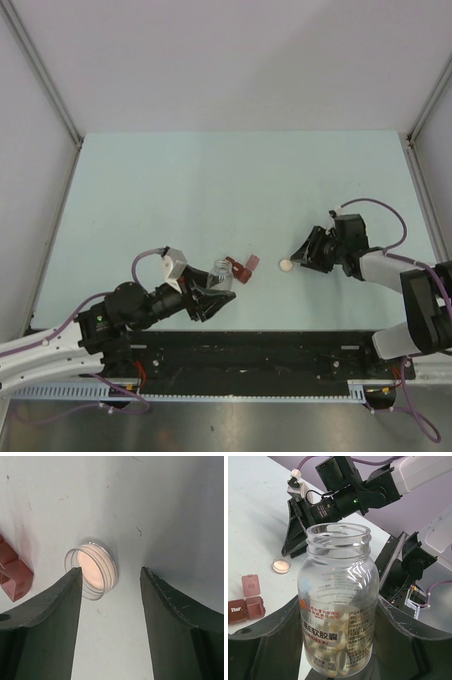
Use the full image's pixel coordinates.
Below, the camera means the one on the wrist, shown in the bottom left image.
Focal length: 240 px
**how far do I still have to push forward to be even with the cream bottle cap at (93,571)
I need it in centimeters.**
1.4 centimeters

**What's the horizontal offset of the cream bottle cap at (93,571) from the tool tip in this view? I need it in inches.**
0.5 inches left

